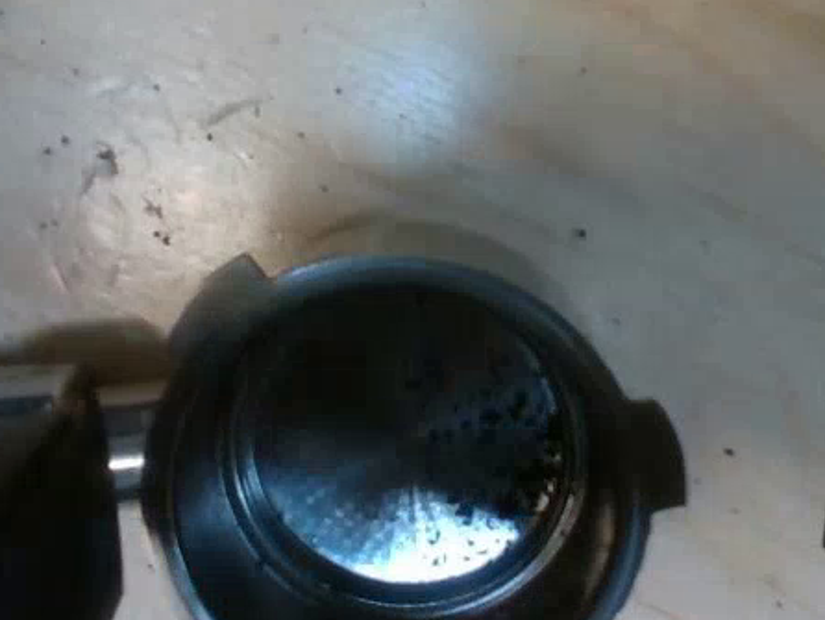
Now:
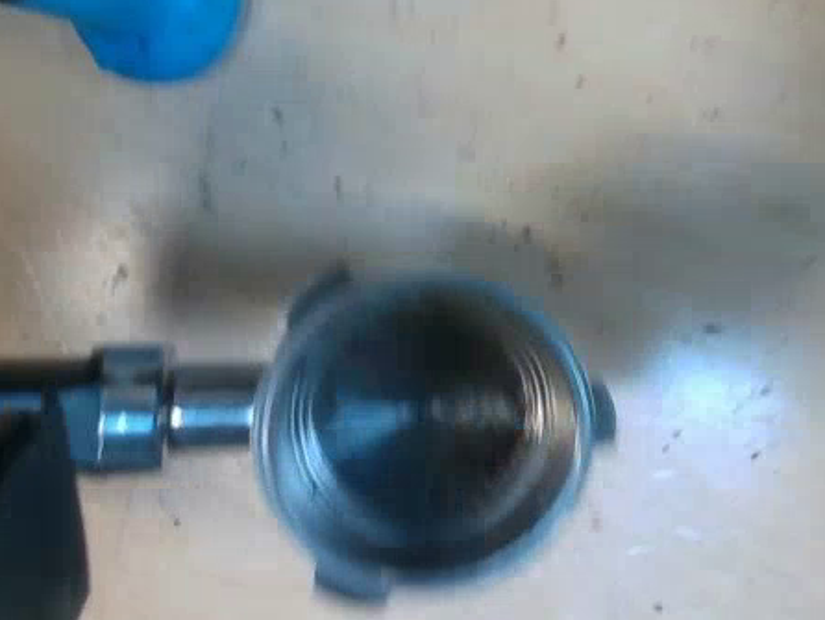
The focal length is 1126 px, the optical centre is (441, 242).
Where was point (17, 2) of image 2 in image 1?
out of view
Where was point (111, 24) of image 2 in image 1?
out of view
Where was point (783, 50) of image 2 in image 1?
out of view
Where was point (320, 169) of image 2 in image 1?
out of view
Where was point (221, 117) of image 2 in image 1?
out of view
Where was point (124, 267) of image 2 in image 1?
out of view
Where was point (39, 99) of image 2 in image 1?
out of view
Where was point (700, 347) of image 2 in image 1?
hidden
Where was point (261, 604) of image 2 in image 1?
out of view
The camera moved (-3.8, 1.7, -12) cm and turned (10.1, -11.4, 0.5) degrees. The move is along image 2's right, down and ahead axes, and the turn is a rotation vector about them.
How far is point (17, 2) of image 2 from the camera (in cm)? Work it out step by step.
In image 1: out of view, so can't triangulate
Estimated depth ≈ 25.2 cm
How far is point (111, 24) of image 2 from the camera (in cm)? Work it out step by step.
In image 1: out of view, so can't triangulate
Estimated depth ≈ 28.1 cm
